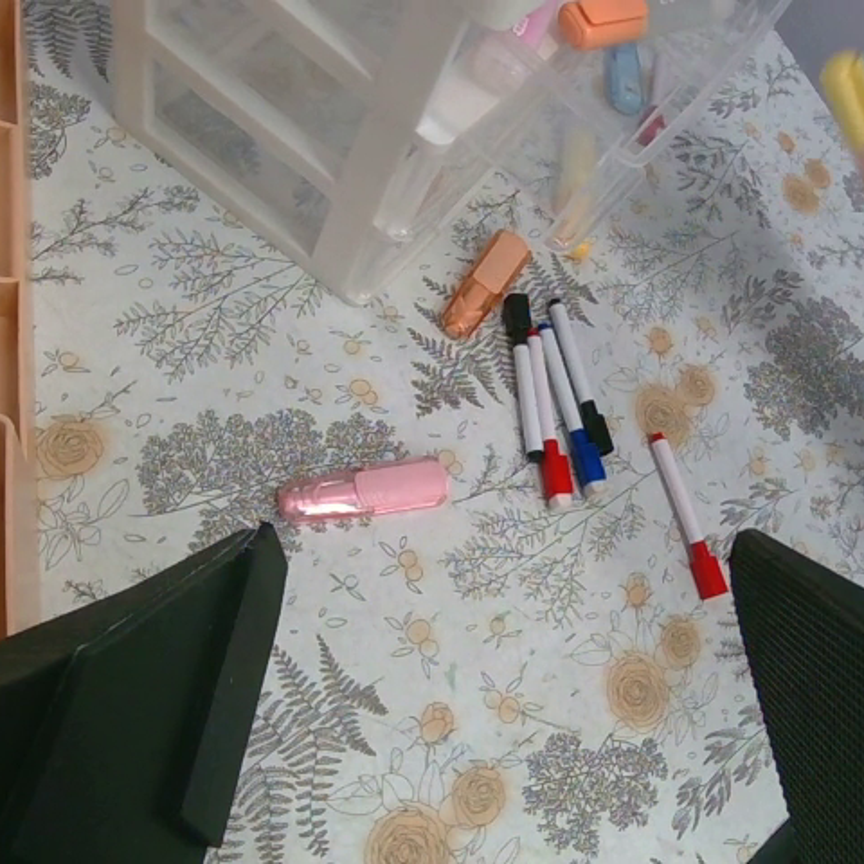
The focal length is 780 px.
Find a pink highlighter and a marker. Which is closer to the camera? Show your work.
Pink highlighter: pixel (395, 486), depth ~ 39.2 cm
Marker: pixel (702, 562), depth ~ 46.2 cm
Comparison: 39.2 < 46.2
Closer: pink highlighter
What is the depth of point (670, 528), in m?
0.471
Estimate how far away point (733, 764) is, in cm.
43.3
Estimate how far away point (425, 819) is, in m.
0.356
